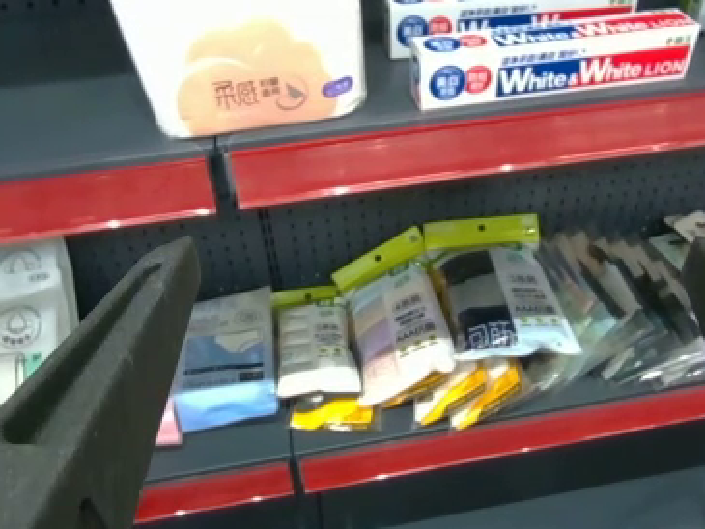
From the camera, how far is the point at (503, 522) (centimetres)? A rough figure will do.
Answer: 104
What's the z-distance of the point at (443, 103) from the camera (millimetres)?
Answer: 461
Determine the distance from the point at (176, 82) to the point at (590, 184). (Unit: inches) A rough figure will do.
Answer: 26
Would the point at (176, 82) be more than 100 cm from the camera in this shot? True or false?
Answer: False.
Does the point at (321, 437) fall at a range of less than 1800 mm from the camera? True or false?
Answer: True.
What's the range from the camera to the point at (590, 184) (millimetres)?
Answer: 900
